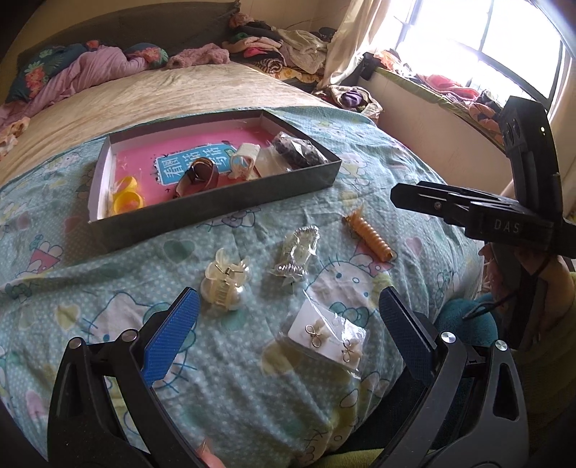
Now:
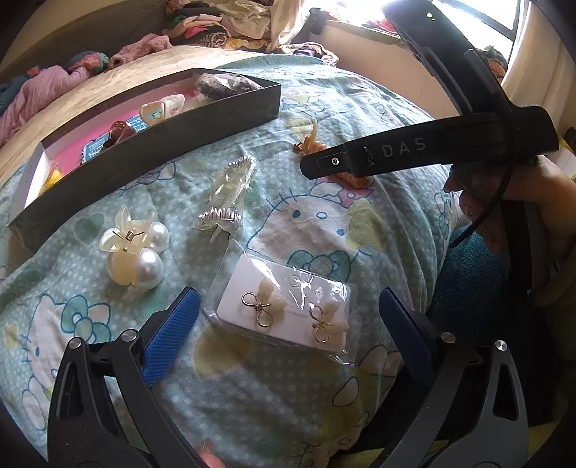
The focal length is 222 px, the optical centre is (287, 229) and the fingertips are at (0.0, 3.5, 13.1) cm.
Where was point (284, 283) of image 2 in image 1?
[330, 322]
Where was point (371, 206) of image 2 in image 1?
[390, 278]
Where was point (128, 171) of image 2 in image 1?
[215, 210]
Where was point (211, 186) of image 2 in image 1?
[282, 241]
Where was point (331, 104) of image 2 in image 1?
[375, 179]
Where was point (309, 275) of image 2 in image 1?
[344, 320]
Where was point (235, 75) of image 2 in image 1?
[306, 141]
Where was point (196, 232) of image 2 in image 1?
[268, 274]
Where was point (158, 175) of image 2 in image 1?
[241, 221]
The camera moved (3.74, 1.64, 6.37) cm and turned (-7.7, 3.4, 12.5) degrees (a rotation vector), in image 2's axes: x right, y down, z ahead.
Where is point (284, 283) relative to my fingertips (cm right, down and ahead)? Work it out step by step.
In image 1: (330, 322)
Lens distortion: too large to triangulate
Depth by eye ≈ 10.8 cm
Right of the camera = (x - centre x) · depth / focal length = (284 - 287) · 10.8 / 222 = -0.1 cm
Down from the camera = (y - centre y) · depth / focal length = (283 - 229) · 10.8 / 222 = 2.6 cm
Offset = (right, down, depth) - fingertips = (-0.1, 2.6, 10.8) - (0.0, 3.5, 13.1) = (-0.1, -0.9, -2.3) cm
Would closing now pinch that exact spot? maybe
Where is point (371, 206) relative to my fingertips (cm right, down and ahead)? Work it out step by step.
In image 1: (390, 278)
Lens distortion: too large to triangulate
Depth by eye ≈ 15.8 cm
Right of the camera ≈ 6.3 cm
Down from the camera ≈ -1.8 cm
Offset = (right, down, depth) - fingertips = (6.3, -1.8, 15.8) - (0.0, 3.5, 13.1) = (6.3, -5.3, 2.7) cm
Would closing now pinch that exact spot? no
